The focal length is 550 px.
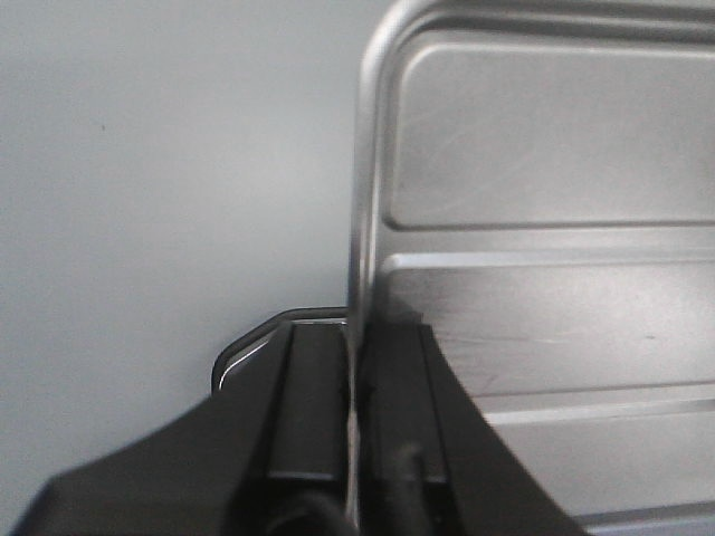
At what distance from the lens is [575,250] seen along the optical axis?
136mm

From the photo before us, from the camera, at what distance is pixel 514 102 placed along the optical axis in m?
0.116

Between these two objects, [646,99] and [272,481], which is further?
[646,99]

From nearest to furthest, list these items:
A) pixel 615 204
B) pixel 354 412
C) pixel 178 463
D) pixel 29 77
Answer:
1. pixel 178 463
2. pixel 354 412
3. pixel 615 204
4. pixel 29 77

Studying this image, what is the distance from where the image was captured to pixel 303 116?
0.933 metres

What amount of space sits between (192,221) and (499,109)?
2.893 feet

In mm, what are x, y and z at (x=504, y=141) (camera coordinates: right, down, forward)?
(34, -22, 119)

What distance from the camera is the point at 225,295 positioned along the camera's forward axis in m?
0.977

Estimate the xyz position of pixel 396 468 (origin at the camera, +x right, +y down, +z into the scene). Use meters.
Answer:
(0.007, 0.031, 0.075)

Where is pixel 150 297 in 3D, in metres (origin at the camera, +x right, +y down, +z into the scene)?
(-0.338, 0.095, 0.965)

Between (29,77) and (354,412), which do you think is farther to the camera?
(29,77)

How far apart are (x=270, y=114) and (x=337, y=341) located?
85.6 centimetres

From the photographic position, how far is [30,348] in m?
0.962

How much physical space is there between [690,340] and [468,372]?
65mm

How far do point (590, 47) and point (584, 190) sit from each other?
3.2cm

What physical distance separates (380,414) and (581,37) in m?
0.085

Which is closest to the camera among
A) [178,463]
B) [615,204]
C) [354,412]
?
[178,463]

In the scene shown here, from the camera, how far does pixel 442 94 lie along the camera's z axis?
11.3 centimetres

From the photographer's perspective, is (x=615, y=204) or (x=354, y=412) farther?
(x=615, y=204)

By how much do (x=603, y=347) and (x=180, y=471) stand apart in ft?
0.412

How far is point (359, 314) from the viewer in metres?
0.120

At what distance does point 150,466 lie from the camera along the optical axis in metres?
0.065

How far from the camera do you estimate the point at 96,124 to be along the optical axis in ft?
3.023
